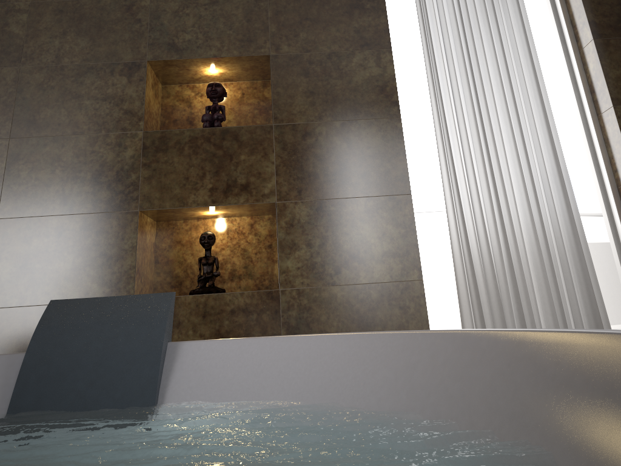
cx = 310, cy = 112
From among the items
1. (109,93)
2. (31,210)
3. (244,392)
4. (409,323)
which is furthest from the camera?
(109,93)

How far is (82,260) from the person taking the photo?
2.16m

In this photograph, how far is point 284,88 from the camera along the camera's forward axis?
8.05ft

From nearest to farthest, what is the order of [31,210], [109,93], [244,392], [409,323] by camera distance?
1. [244,392]
2. [409,323]
3. [31,210]
4. [109,93]

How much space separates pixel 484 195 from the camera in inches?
87.9

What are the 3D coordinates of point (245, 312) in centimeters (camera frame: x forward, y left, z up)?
(210, 26, -80)

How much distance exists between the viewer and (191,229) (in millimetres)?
2490

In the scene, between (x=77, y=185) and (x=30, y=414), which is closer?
(x=30, y=414)

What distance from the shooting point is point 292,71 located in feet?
8.15

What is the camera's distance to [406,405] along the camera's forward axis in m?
0.88

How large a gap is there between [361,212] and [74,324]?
1246 millimetres

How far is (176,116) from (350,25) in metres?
1.00

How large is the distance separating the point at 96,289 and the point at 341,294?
990mm

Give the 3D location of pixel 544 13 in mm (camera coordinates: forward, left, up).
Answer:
(2962, -1321, 561)

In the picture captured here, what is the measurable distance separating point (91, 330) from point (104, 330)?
1.2 inches

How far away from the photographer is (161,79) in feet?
8.83

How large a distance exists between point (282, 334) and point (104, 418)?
1122mm

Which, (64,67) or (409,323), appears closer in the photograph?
(409,323)

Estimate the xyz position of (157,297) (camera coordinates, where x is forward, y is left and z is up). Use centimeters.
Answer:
(138, 40, -49)

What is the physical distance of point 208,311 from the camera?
209 cm

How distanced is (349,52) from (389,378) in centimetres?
176

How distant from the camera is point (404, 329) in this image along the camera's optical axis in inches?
82.0

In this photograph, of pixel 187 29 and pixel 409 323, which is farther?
pixel 187 29
